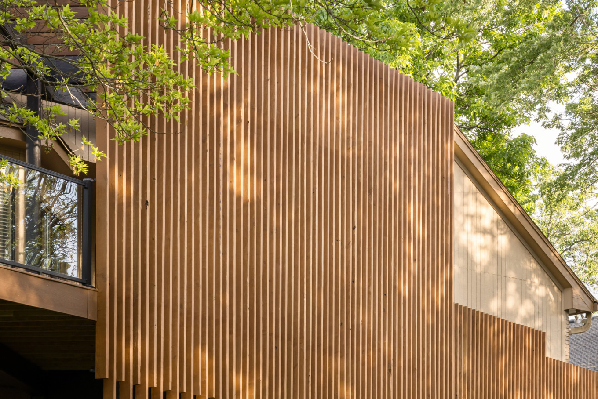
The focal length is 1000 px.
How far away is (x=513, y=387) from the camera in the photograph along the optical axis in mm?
16579

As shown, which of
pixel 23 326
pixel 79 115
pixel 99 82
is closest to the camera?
pixel 99 82

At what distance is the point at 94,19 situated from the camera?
345 inches

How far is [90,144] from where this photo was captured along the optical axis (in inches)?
397

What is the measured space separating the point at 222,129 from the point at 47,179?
2609 mm

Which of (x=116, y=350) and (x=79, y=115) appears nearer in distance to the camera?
(x=116, y=350)

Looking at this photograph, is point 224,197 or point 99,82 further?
point 224,197

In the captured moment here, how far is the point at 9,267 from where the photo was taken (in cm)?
962

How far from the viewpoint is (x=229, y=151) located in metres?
12.1

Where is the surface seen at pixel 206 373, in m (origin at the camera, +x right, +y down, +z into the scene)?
(-1.03, 1.94, 11.17)

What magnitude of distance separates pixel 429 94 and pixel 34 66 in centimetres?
793

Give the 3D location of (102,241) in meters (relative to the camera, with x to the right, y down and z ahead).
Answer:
(-1.98, 0.43, 10.25)

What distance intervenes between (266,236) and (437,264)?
152 inches

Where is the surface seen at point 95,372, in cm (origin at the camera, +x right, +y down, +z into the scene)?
(-199, 170, 989)

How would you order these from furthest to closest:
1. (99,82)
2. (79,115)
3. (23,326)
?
(79,115), (23,326), (99,82)

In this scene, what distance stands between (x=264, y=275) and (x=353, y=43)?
16.6 feet

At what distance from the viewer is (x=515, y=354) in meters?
16.7

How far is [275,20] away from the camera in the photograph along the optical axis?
10.0 m

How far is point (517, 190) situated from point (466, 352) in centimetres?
1416

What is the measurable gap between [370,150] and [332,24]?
391 inches

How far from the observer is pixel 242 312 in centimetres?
1182

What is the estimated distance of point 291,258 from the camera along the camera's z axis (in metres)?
12.7

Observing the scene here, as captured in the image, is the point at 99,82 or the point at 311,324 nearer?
the point at 99,82
